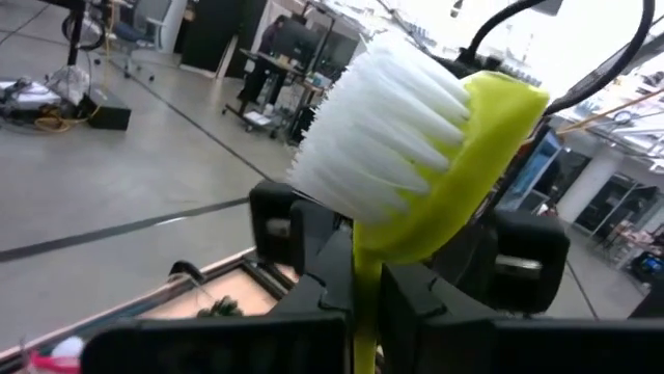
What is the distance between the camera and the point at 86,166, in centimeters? approx. 228.3 cm
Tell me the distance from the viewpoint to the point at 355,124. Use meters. approx. 0.072 m
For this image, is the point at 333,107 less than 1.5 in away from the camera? no
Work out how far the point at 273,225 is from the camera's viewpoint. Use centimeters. approx. 21.8 cm
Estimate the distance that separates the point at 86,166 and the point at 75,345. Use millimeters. approx. 2264 mm
